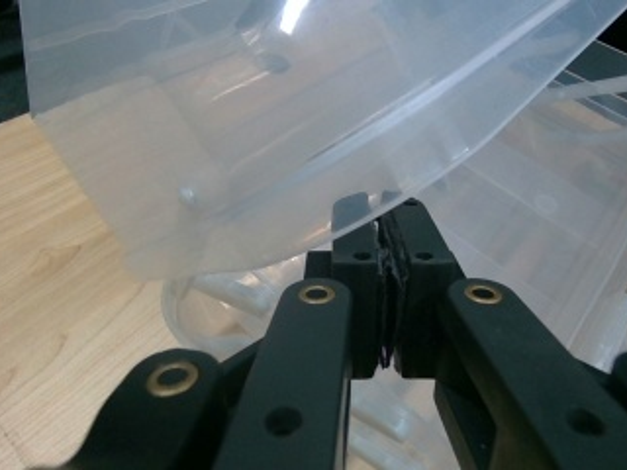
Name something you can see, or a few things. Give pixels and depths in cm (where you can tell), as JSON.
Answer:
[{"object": "toolbox", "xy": [565, 196], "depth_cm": 40.1}, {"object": "lid", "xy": [251, 128]}]

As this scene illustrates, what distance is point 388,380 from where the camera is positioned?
29.4cm

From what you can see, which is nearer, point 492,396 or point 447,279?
point 492,396

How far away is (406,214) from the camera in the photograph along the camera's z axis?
0.108 m

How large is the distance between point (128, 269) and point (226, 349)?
10.7 centimetres

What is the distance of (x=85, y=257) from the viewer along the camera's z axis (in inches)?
13.56

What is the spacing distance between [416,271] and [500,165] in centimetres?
38.5

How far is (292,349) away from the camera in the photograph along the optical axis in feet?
0.212

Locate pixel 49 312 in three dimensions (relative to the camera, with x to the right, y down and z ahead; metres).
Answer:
(-0.188, 0.055, 0.316)

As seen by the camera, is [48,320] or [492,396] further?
[48,320]

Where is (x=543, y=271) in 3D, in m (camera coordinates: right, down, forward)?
(0.196, 0.031, 0.348)

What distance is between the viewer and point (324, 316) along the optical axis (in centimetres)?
7.2

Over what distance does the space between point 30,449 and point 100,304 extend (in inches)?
3.83

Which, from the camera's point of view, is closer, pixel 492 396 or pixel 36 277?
pixel 492 396

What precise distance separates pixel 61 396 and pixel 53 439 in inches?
1.01

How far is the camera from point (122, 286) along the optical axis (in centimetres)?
33.1

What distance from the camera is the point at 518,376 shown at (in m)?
0.056

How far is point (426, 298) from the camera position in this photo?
0.085m
